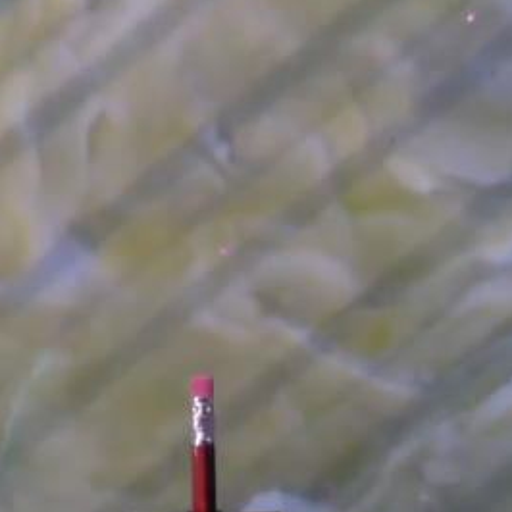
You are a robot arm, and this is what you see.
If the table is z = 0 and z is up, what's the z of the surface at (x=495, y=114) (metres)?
Approximately 0.000 m
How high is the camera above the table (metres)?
Approximately 0.288 m
